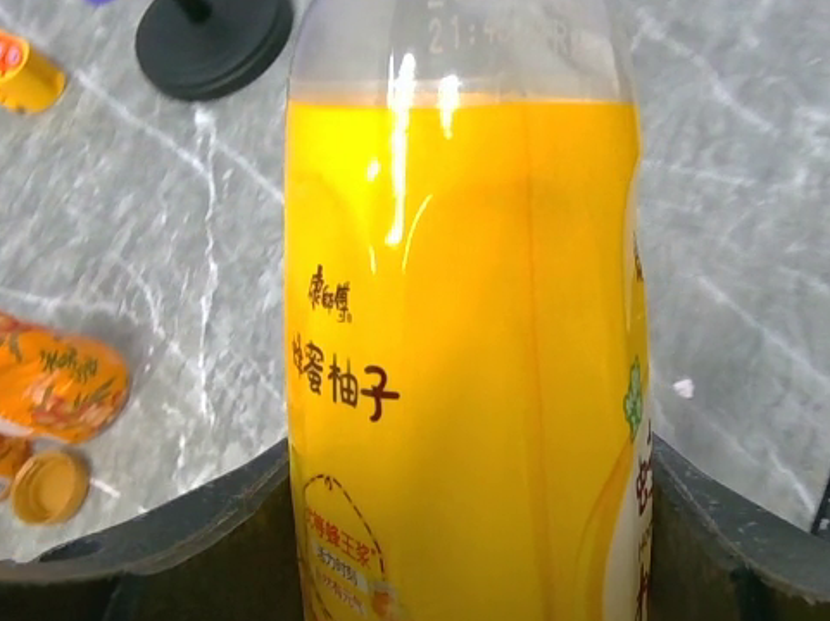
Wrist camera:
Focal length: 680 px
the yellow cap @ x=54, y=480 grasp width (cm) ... 4
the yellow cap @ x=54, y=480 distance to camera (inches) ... 15
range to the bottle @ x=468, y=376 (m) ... 0.08
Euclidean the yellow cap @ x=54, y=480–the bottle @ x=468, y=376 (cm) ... 40
